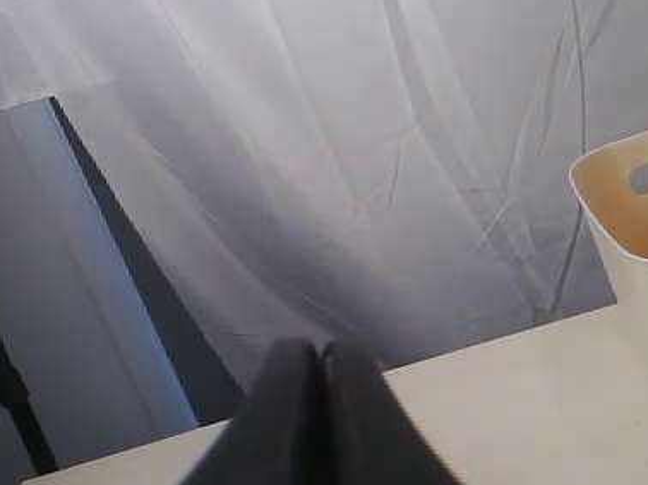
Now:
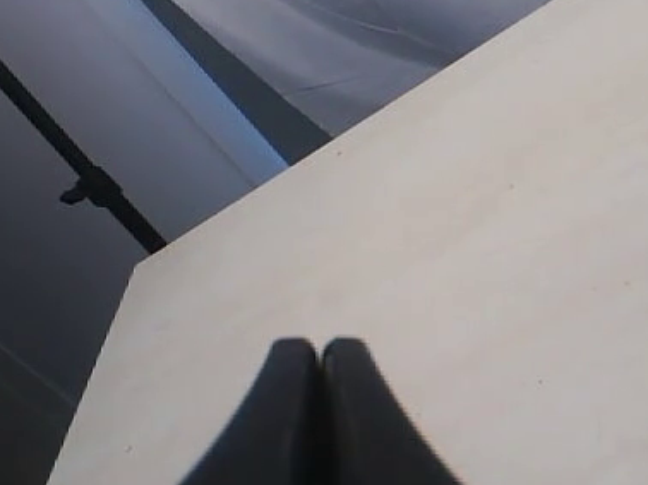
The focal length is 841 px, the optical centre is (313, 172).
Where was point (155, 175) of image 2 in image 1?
[54, 372]
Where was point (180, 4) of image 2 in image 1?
[140, 231]
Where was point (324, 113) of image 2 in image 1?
[238, 361]
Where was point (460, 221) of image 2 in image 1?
out of view
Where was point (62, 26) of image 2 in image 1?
[20, 214]
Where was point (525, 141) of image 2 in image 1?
out of view
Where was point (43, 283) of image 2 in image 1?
out of view
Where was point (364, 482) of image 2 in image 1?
on the gripper
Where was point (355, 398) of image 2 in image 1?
on the gripper
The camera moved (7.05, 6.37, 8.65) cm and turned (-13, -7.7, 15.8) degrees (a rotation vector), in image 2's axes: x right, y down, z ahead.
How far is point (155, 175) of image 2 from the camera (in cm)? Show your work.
In image 1: (54, 372)
Lens distortion: small
Corrected for the turn = (54, 372) rotated by (13, 7.7, -15.8) degrees = (214, 220)
Disparity in x = 214 - 155 = 59 px
Pixels from centre = 214 - 313 = -99 px
Depth = (focal length · move right - pixels from centre · move ahead) / disparity = (841 · 7.05 - (-99) · 8.65) / 59 = (5929.05 - (-856.35)) / 59 = 6785.4 / 59 = 115.0 cm
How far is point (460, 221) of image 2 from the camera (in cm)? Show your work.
In image 1: out of view, so can't triangulate
Depth by eye ≈ 51.0 cm
